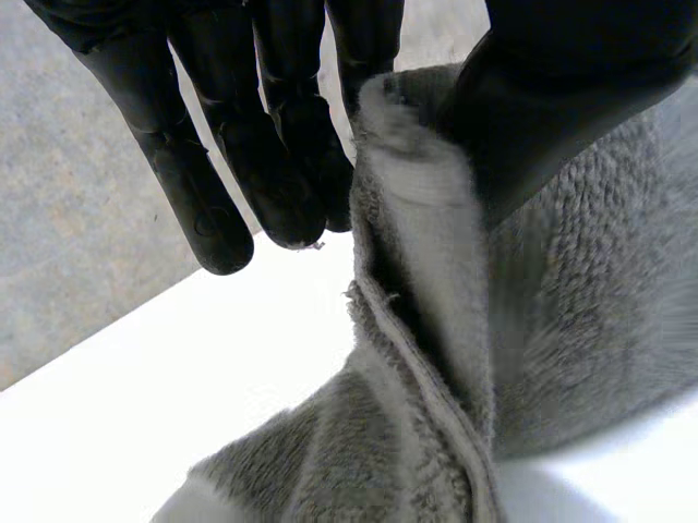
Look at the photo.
Q: Does the point at column 23, row 239 lie beyond 100 cm of the camera? Yes or no?
A: No.
Q: How far away does the point at column 130, row 217 sit from the point where this was shot? Tell me briefly.
A: About 61.1 cm from the camera.
Q: I'd like the distance from the camera to the point at column 137, row 197. Tell me briefly.
A: Its depth is about 61.2 cm.
Q: Is the camera closer to the point at column 71, row 257 than to the point at column 71, row 447? Yes or no?
A: No.
Q: Tell me the distance from the viewpoint to the point at column 43, row 336. Tell me briefly.
A: 58.3 cm or so.
Q: Checking: how far is the point at column 110, row 231 from my camera right now? Tell me briefly.
A: Close to 60.3 cm.
